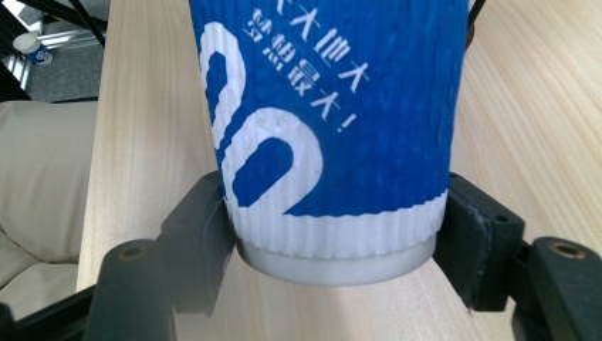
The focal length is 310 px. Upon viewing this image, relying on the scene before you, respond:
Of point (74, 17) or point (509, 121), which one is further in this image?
point (74, 17)

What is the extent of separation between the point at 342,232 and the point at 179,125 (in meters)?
0.20

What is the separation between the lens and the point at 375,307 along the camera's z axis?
173mm

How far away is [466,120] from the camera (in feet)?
0.74

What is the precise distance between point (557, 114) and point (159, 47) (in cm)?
32.3

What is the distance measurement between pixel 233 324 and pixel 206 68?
0.500 feet

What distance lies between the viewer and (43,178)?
1.004 ft

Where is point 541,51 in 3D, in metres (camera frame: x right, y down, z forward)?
(0.201, -0.098, 0.255)

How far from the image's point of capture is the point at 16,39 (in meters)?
1.13

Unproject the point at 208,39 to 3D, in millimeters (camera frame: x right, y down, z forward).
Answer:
(-18, -26, 60)

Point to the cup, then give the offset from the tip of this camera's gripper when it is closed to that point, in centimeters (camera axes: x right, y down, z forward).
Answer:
(334, 128), offset (-0.2, -1.4, -5.4)

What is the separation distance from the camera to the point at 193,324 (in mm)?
171

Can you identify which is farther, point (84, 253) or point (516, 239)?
point (84, 253)

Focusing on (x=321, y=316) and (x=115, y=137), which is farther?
(x=115, y=137)

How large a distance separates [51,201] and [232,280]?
247 mm

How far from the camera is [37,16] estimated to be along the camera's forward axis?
127.9 centimetres

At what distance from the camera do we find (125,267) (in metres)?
0.06

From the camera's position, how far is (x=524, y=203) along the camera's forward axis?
0.647 ft
